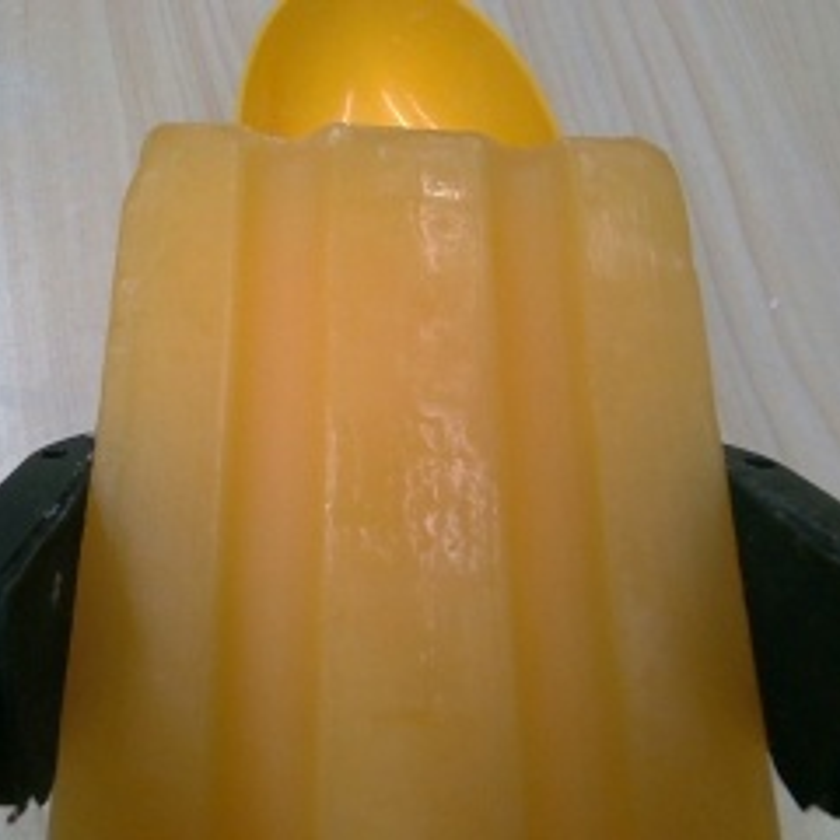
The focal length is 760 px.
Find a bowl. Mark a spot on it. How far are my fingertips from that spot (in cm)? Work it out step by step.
Where the fingertips would meet: at (377, 463), depth ≈ 11.2 cm
Bowl: at (400, 78), depth ≈ 19.2 cm
Ahead = object depth - fingertip depth = 19.2 - 11.2 = 8.0 cm
Right of the fingertips ≈ 1.2 cm
Down from the fingertips ≈ -9.3 cm
Distance = √(ahead² + right² + down²) = √(8.0² + 1.2² + (-9.3)²) = 12.3 cm
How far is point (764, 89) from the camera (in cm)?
25.0
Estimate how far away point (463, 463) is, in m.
0.08
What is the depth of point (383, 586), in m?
0.07
